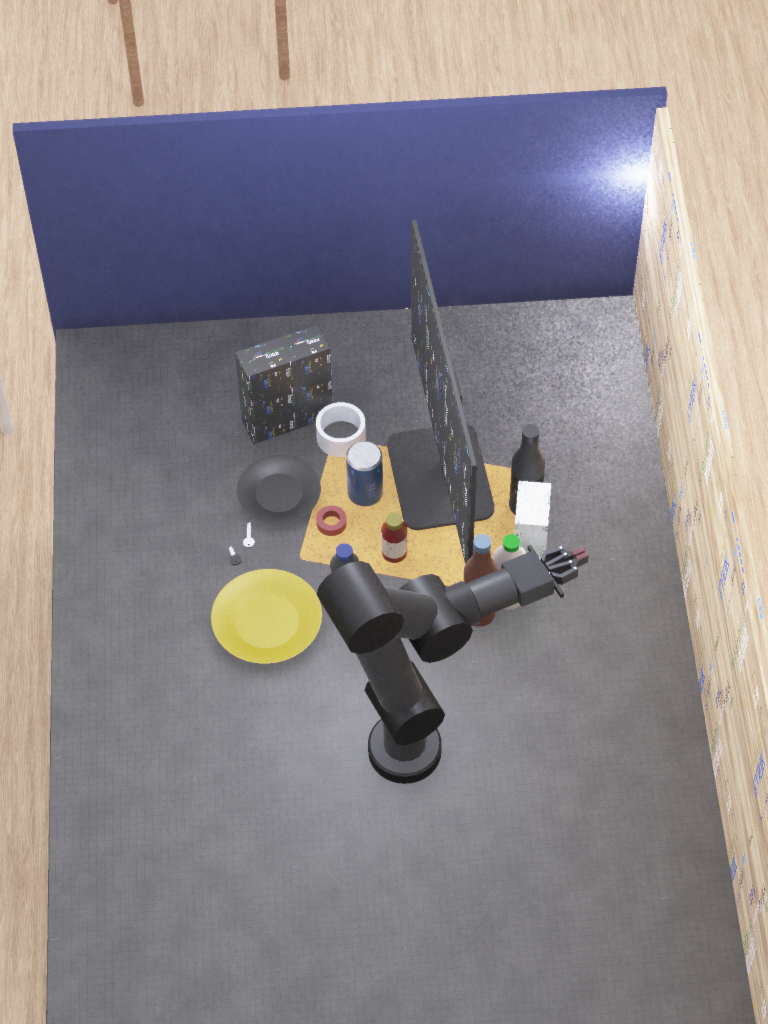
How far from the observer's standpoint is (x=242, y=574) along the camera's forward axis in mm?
4127

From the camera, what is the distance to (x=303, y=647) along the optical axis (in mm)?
4041

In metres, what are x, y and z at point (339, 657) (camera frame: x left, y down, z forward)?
(0.078, 0.257, 4.055)

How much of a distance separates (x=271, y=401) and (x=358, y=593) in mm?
864

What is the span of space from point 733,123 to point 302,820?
8.625 feet

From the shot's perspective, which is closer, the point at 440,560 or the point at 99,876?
the point at 99,876

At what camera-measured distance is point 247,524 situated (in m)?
4.211

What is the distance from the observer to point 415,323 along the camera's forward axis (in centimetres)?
424.8

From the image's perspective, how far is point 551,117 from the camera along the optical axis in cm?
411.5

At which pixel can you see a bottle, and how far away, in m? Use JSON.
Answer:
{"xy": [394, 538], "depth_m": 4.100}

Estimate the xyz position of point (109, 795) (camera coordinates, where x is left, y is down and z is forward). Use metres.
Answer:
(0.466, 0.482, 3.906)

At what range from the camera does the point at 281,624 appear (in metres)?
4.089

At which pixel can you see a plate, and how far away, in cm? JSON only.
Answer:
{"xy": [266, 616], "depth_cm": 409.9}

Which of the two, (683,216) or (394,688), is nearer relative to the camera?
(394,688)

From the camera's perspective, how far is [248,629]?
408.4 centimetres

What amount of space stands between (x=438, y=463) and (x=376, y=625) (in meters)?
0.876

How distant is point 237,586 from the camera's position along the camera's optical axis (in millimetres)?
4119

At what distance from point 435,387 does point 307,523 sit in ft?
1.168
